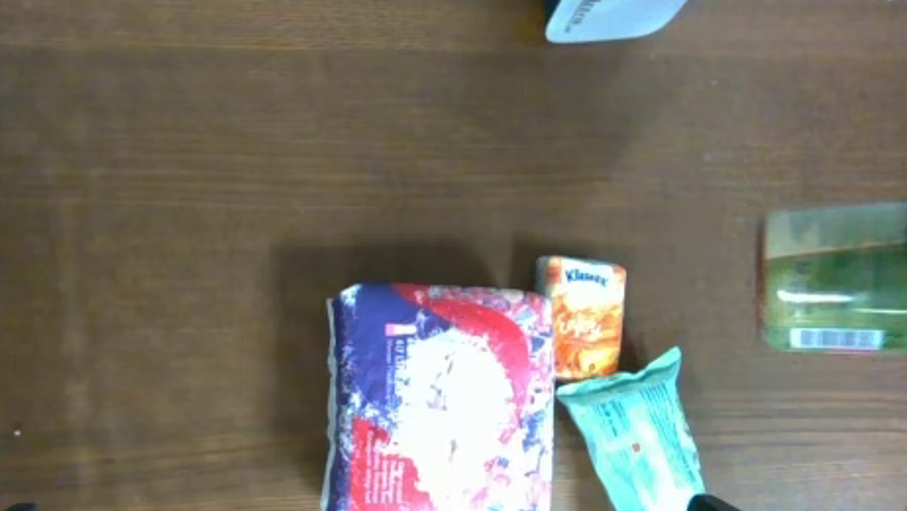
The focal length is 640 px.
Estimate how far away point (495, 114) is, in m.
0.423
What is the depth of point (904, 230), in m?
0.244
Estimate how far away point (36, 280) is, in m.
0.376
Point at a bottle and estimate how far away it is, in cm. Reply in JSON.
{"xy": [858, 291], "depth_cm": 24.8}
